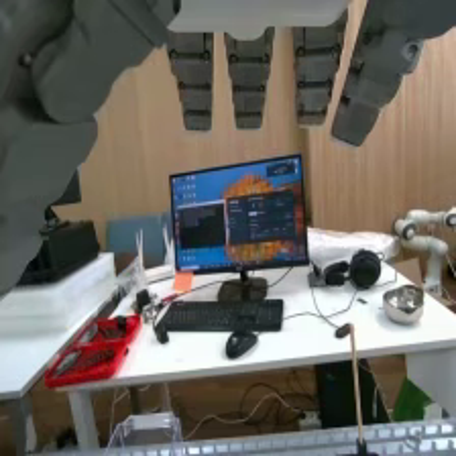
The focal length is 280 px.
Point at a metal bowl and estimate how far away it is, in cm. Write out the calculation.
Pixel: (404, 304)
Edge pixels: (383, 305), (422, 305)
Size in the image = 422 − 383 = 39 px
Actual size ≈ 11.0 cm
Distance from the camera = focal length × actual size / size in the image = 280 × 11.0 / 39 = 79.0 cm
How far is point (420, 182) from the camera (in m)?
2.58
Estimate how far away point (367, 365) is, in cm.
113.3
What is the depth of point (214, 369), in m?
0.78
